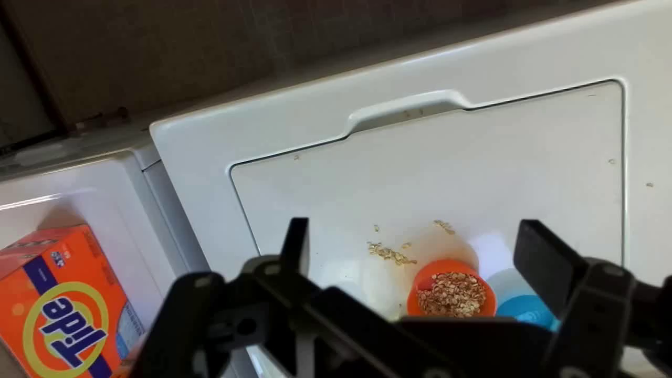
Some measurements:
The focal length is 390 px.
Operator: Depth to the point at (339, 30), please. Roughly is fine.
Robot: 119 cm
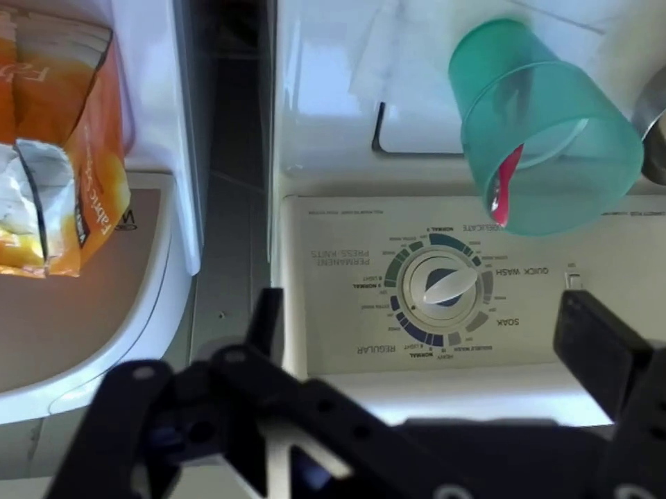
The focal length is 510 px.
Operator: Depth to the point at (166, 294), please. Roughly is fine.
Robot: 43 cm
